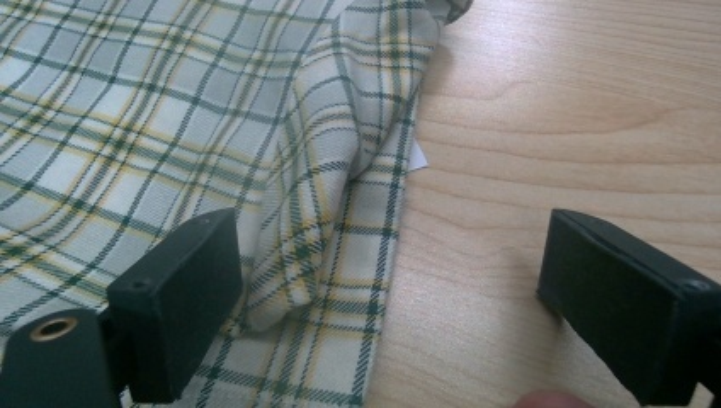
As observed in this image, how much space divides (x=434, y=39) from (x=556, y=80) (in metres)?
0.050

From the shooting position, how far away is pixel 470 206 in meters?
0.112

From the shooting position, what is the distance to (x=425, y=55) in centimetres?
12.5

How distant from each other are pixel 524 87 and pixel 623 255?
89 mm

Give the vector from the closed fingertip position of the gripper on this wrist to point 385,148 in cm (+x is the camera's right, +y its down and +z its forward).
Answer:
(-0.1, -2.4, 0.4)

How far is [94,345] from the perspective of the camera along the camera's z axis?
0.170ft

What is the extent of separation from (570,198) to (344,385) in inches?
3.38

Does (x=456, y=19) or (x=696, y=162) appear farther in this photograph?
(x=456, y=19)

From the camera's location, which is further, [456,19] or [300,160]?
[456,19]

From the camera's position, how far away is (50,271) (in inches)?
3.90

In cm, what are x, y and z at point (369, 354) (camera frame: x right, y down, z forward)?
(0.2, 3.6, 8.9)

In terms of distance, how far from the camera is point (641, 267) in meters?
0.062

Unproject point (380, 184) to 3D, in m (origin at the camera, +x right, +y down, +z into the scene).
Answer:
(0.006, -0.006, 0.111)

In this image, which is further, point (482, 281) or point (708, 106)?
point (708, 106)

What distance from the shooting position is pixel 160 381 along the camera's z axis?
0.060 m

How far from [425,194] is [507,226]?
0.026 metres

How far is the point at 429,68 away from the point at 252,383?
12.1cm

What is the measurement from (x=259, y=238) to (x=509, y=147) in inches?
3.36

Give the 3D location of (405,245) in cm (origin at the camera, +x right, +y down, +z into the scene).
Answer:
(1.3, 1.2, 10.7)

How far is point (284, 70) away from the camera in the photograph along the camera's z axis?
0.396ft

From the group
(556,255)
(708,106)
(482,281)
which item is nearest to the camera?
(556,255)

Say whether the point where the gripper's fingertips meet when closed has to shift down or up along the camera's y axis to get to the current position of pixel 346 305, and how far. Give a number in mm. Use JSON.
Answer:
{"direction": "down", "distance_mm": 20}

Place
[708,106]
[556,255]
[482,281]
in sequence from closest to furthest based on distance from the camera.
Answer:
[556,255]
[482,281]
[708,106]

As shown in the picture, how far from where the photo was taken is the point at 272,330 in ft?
0.304

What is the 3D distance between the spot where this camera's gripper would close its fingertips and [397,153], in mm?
23

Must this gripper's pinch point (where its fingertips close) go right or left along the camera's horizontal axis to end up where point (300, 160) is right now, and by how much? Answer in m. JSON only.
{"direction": "left", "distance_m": 0.024}

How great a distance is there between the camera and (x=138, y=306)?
0.187 ft
